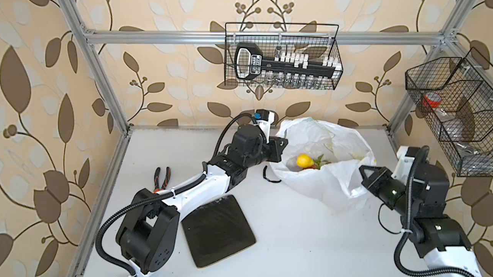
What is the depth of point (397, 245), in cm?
52.7
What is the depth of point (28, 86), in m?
0.730
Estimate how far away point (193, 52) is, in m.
0.996
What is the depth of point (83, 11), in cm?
89.4
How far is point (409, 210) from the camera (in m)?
0.536
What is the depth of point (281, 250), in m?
0.891
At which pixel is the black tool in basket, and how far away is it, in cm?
(250, 64), 86.7 cm
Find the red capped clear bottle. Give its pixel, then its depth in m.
(432, 99), 0.894 m
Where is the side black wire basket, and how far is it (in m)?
(484, 129), 0.748 m
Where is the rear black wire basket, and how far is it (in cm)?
(312, 62), 83.7 cm
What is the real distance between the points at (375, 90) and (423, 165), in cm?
64.5
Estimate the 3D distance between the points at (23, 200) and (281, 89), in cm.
91.0
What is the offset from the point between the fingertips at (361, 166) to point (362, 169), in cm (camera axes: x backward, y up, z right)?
1.6, -0.6, -0.3
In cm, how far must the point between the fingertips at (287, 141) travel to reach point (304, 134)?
8.9
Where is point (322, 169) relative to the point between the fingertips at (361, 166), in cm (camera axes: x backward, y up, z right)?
-9.7, -1.2, -7.6
